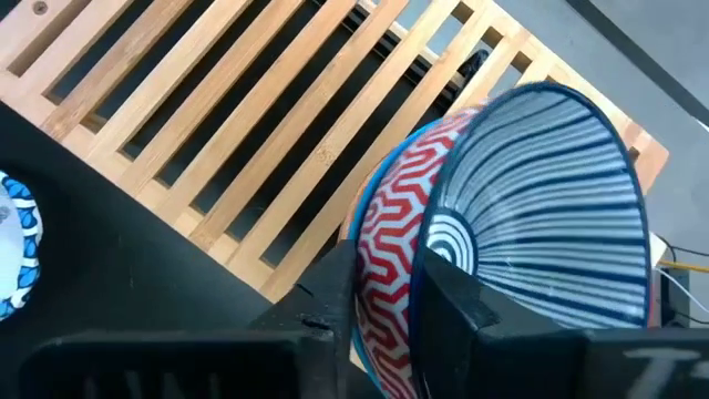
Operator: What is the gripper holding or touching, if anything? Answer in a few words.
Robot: A patterned bowl
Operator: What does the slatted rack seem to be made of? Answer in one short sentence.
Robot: The slatted rack seems to be made of light-colored wood.
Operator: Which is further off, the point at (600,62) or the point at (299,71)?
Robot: The point at (600,62).
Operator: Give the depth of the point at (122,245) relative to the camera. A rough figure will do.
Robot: 0.37 m.
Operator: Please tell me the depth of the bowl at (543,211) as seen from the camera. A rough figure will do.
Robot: 0.15 m.
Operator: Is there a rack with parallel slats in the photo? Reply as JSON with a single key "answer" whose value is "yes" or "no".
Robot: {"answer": "yes"}
